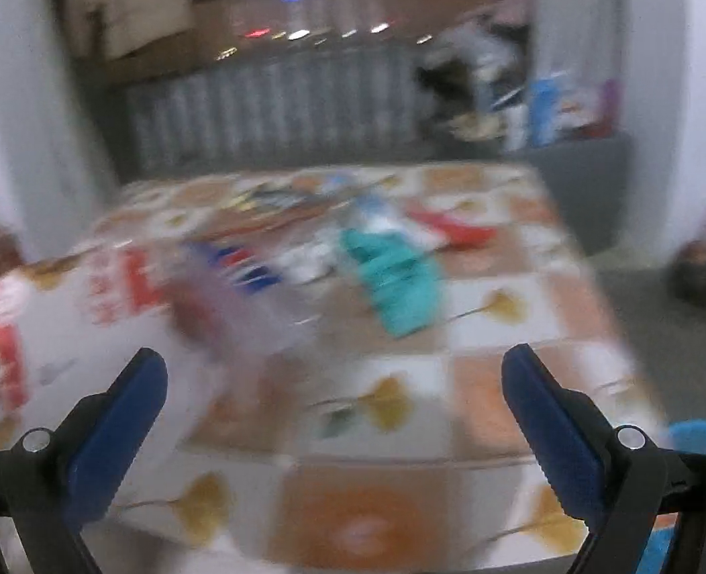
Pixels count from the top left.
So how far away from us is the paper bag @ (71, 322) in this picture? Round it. 29 cm
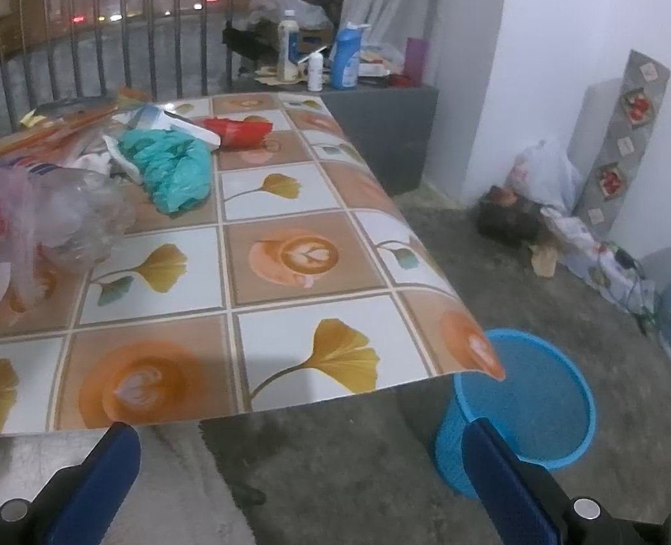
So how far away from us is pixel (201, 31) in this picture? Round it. 194 cm
